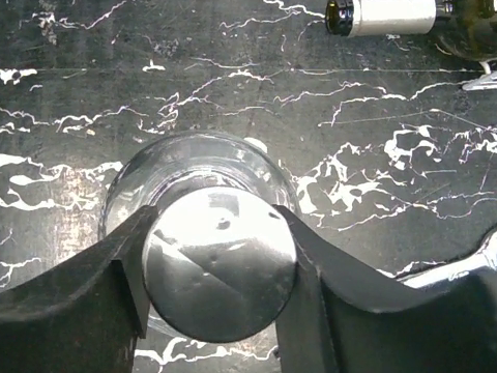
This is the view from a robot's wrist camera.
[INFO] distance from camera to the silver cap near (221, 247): 93 mm
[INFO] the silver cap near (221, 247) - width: 33 mm
